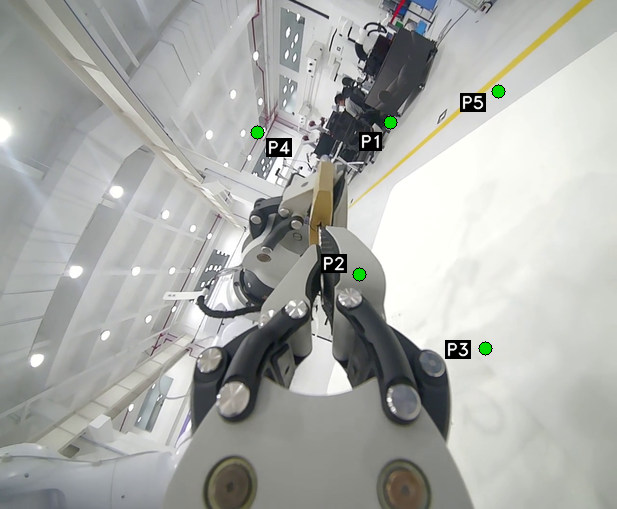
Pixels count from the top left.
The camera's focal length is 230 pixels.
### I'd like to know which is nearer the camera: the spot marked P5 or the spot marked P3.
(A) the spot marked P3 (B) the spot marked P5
(A)

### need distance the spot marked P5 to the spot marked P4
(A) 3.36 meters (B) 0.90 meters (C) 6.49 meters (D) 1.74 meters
(C)

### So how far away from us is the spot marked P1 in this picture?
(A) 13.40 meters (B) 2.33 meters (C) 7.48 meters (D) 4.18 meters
(D)

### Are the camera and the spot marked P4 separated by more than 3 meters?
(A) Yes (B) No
(A)

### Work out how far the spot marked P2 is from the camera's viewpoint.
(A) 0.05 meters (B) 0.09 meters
(B)

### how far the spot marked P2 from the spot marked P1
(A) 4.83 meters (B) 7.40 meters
(A)

